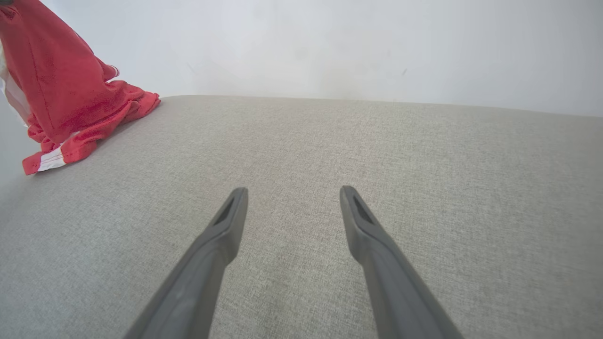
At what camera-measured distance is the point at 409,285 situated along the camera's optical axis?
0.064 metres

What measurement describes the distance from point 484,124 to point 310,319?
0.920 ft

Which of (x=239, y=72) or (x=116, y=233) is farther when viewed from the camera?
(x=239, y=72)

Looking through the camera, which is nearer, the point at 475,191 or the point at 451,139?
the point at 475,191

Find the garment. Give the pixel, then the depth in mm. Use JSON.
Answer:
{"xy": [61, 99], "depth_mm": 315}

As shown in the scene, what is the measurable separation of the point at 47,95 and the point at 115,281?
325 mm

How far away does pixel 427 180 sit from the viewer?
196 mm

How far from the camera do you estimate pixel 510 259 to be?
13.9 centimetres

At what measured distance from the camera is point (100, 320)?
0.159m

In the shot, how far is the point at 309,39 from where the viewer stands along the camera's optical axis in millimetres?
501

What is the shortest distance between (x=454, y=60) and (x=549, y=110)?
0.192 meters

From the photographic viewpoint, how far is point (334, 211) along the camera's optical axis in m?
0.186

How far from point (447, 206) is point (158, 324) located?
187mm

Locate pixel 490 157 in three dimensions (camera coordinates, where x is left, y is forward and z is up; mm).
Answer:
(-170, 207, 26)

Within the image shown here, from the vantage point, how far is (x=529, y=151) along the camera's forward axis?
20.8cm

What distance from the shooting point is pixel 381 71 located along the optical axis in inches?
18.96

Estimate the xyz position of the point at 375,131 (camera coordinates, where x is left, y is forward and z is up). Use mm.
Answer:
(-85, 271, 65)

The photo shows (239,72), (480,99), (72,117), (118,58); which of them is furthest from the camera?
(118,58)
